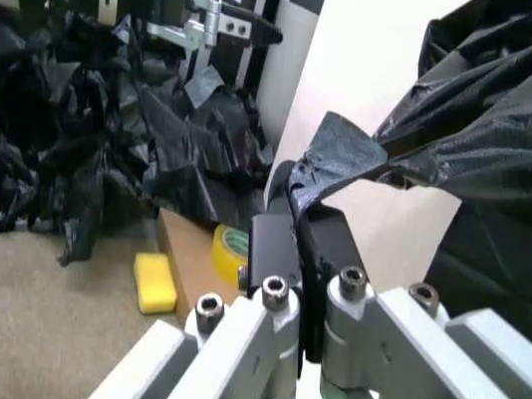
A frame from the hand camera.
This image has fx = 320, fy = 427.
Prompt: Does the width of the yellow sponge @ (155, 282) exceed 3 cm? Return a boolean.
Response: True

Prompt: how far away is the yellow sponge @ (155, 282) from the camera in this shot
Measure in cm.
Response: 65.8 cm or so.

